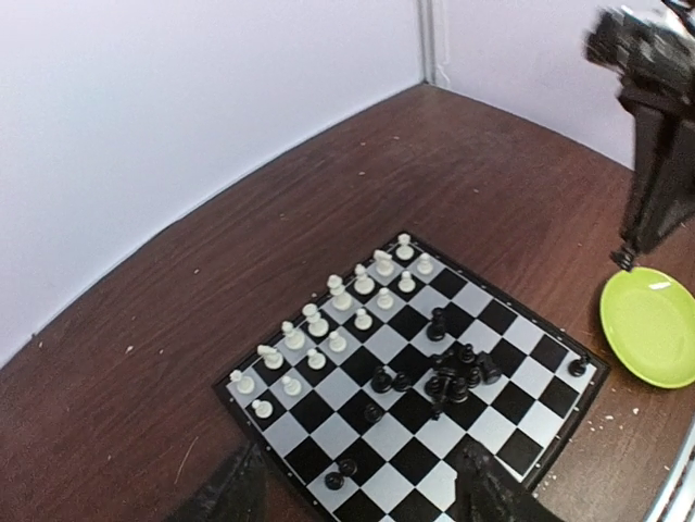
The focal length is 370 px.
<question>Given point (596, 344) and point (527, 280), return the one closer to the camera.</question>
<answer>point (596, 344)</answer>
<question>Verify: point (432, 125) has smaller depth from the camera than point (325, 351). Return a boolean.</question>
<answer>false</answer>
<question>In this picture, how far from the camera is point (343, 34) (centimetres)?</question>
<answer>approximately 58.5 cm</answer>
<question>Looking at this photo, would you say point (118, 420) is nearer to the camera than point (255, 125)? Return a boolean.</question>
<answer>true</answer>
